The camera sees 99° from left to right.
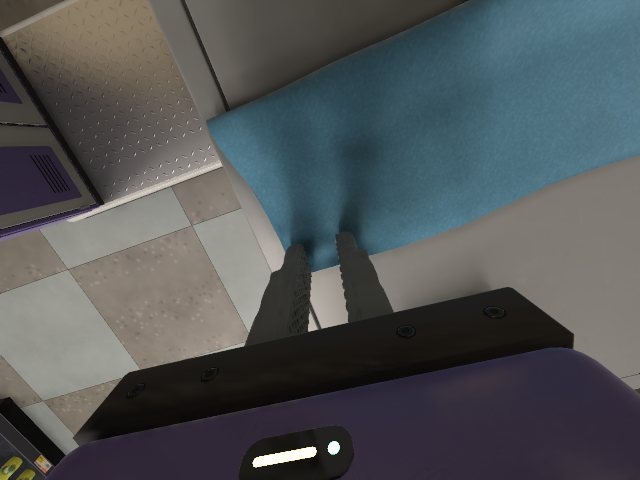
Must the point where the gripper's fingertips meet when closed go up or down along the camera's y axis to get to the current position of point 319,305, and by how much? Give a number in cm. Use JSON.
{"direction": "down", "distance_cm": 4.1}

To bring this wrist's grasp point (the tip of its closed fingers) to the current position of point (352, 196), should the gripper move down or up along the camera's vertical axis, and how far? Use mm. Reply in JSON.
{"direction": "up", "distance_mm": 38}

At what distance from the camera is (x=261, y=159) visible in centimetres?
16.6

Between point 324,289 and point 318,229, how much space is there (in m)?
0.049

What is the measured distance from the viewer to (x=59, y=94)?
0.779 m

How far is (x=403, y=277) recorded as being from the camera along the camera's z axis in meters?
0.203

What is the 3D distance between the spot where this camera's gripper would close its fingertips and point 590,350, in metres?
0.239

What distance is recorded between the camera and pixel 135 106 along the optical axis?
2.588 ft

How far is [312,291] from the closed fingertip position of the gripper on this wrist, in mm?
37

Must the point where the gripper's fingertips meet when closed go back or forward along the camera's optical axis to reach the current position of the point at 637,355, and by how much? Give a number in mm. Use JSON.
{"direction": "forward", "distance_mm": 41}

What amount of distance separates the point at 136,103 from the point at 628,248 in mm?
1036

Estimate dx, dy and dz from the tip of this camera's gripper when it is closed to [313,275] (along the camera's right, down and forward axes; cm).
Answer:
(-0.7, 1.7, 1.7)

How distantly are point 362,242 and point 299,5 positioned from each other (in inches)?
5.58

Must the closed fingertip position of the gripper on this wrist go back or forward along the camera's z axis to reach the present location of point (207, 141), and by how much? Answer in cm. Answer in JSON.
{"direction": "forward", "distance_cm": 63.5}

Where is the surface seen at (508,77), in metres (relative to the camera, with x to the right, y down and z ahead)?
(0.109, -0.094, 0.157)

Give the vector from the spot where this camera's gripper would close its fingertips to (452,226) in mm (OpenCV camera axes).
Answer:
(88, -19, 0)

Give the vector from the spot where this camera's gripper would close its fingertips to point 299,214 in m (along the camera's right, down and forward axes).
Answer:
(-0.016, -0.027, -0.001)

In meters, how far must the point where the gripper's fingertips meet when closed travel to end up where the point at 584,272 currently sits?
0.194

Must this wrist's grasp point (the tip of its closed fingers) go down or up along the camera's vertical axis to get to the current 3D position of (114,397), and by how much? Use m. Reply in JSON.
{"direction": "down", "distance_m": 0.031}

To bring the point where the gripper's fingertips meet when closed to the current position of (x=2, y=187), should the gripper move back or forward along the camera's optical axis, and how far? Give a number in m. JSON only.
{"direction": "forward", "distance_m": 0.432}
